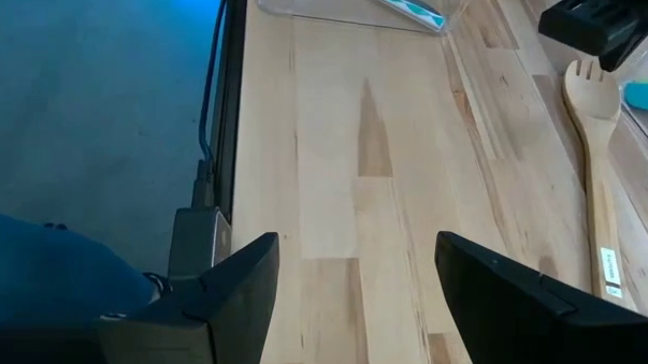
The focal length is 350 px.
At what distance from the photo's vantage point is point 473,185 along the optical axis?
0.306 metres

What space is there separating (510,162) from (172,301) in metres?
0.331

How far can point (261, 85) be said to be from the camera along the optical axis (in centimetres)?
33.3

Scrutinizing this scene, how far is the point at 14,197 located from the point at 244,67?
114.8cm

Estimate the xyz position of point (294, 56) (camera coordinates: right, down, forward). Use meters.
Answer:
(-0.030, -0.128, 0.356)

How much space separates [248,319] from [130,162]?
127.2cm

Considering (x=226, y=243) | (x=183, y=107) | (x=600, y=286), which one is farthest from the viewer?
(x=183, y=107)

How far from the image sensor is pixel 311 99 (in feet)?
1.089

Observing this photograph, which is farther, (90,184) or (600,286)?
(90,184)

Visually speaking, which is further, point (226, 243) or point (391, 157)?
point (391, 157)

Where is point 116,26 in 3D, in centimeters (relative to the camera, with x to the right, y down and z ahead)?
(-86.6, -65.0, 145.5)

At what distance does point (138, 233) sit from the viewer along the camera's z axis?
1067 mm

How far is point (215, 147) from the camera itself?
0.296 m

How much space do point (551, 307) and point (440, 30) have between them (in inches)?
15.94

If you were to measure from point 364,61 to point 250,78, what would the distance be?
0.119 m

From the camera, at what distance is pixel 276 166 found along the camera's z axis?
29.2 cm

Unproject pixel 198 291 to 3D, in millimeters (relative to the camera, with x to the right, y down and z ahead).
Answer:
(-24, 21, 67)

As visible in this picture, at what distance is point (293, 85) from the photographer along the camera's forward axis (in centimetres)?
33.7

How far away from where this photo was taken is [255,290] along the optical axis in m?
0.079

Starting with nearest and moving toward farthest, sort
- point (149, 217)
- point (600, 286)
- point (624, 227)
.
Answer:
1. point (600, 286)
2. point (624, 227)
3. point (149, 217)

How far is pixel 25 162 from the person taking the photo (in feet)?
3.700

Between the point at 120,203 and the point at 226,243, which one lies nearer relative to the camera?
the point at 226,243

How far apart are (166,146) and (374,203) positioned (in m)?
1.113
